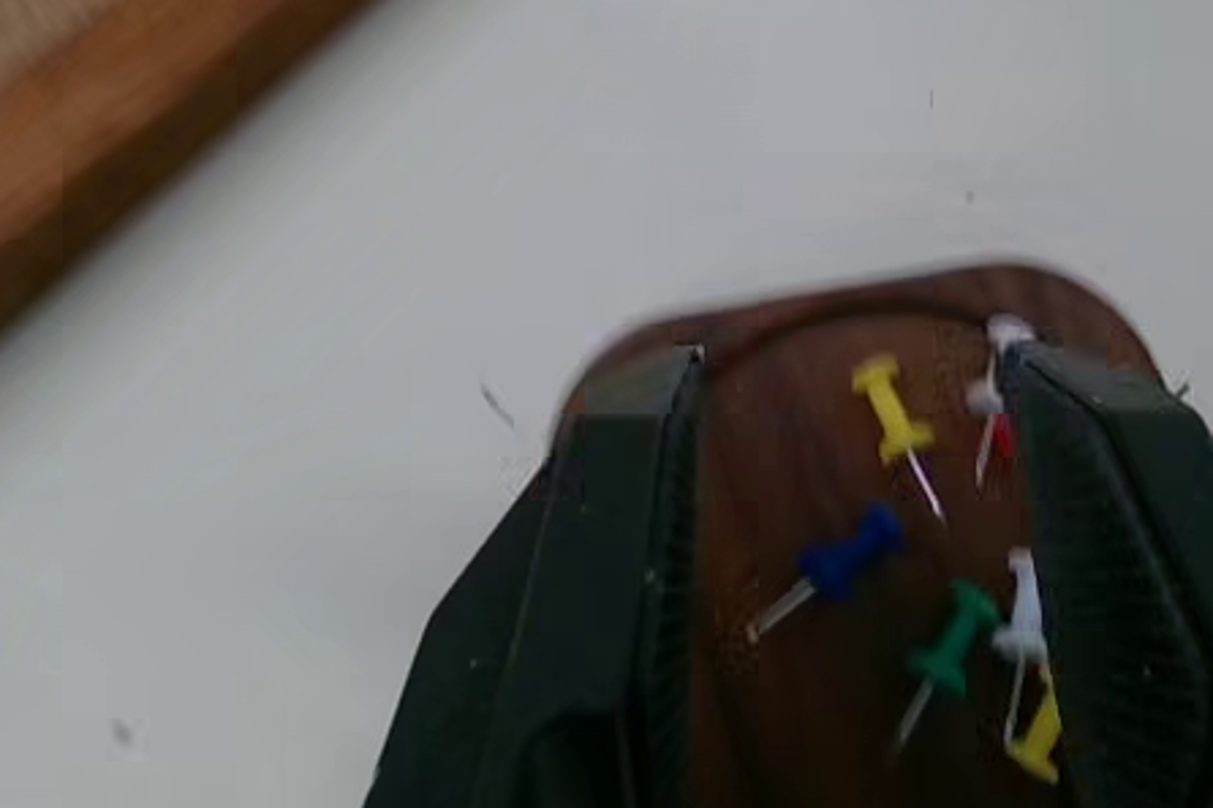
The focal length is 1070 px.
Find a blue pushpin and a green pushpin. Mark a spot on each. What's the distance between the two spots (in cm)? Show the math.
Blue pushpin: pixel (828, 567), depth ~ 13.8 cm
Green pushpin: pixel (936, 665), depth ~ 13.5 cm
Gap across the image ~ 1.8 cm
Depth gap = 13.8 - 13.5 = 0.3 cm
Total distance = sqrt(gap across the image**2 + depth gap**2) = sqrt(1.8**2 + 0.3**2) = 1.8 cm
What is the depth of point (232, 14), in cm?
14.6
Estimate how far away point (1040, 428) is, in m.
0.092
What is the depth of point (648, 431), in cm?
7.7
